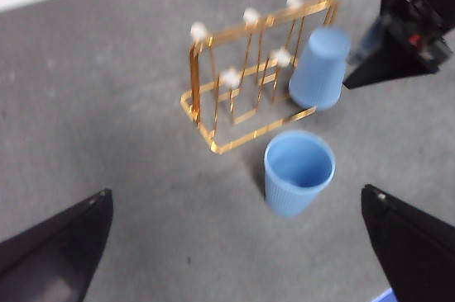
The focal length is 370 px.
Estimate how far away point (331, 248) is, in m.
0.49
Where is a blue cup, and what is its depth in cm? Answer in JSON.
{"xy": [299, 159], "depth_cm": 50.0}
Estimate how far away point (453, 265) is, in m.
0.09
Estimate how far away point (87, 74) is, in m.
0.65
